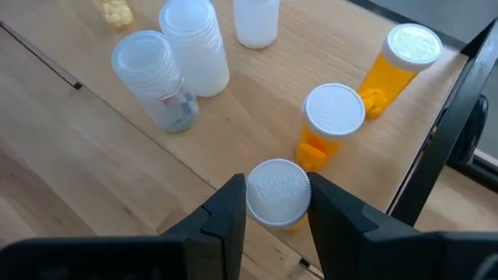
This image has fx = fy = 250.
the white cap at (278, 191) fingertip range = 1.5 cm.
